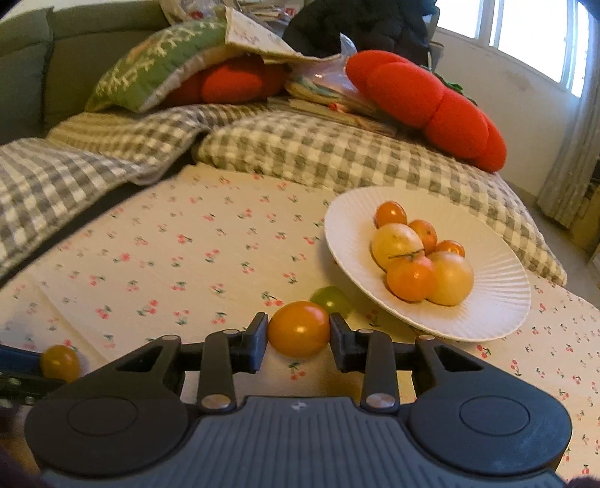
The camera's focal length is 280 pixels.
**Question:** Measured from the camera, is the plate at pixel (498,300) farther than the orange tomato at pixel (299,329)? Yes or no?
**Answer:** yes

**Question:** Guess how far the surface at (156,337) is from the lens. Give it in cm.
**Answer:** approximately 17.4 cm

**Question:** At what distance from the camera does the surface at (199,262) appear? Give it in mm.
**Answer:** approximately 239 mm

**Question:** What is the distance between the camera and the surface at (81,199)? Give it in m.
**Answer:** approximately 0.244 m

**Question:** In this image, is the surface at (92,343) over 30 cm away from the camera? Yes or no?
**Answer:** no

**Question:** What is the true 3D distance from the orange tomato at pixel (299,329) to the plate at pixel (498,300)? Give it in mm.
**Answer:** approximately 191 mm

